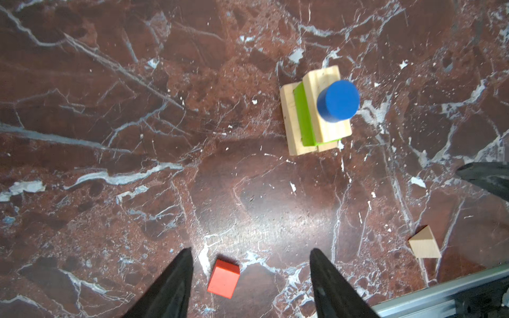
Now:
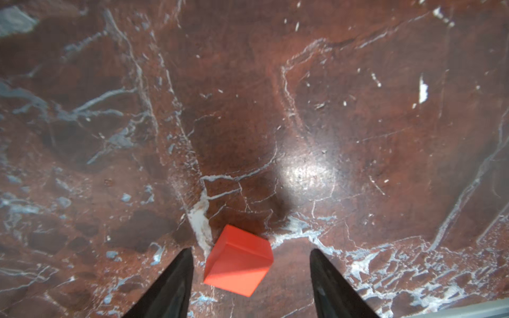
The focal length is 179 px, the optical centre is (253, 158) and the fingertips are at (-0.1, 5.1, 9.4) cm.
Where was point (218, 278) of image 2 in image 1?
[213, 287]
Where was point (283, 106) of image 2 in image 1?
[236, 201]
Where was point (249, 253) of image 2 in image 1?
[227, 271]
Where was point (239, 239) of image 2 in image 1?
[223, 265]
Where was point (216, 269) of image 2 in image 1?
[212, 283]
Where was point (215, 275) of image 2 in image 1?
[212, 286]
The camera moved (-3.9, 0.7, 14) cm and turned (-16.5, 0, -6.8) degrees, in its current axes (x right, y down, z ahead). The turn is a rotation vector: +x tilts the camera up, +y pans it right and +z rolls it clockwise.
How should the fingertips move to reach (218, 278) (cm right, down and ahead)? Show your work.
Match in image 1: (213, 287)
Lens distortion: small, but non-square pixels can throw off triangulation
Estimated depth ≈ 10.0 cm
Right of the camera ≈ -1.9 cm
Down from the camera ≈ 6.3 cm
Offset = (right, down, depth) - fingertips = (-1.9, 6.3, 10.0) - (-0.1, 5.1, 9.4) = (-1.8, 1.2, 0.6) cm
Would the fingertips close on that exact spot? maybe
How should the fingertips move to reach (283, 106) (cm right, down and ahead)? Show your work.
Match in image 1: (236, 201)
Lens distortion: small
With the camera's turn undone = (236, 201) rotated by (16.5, 0, 6.8) degrees = (235, 147)
Disparity in x = 235 - 283 = -48 px
Pixels from centre = 235 - 253 = -18 px
Depth = (focal length * move right - pixels from centre * move ahead) / disparity = (179 * (-3.9) - (-18) * 14) / (-48) = (-698.1 - (-252)) / (-48) = -446.1 / (-48) = 9.3 cm
Right of the camera ≈ 1.6 cm
Down from the camera ≈ -2.5 cm
Offset = (right, down, depth) - fingertips = (1.6, -2.5, 9.3) - (-0.1, 5.1, 9.4) = (1.7, -7.6, -0.1) cm
Would the fingertips close on that exact spot? no
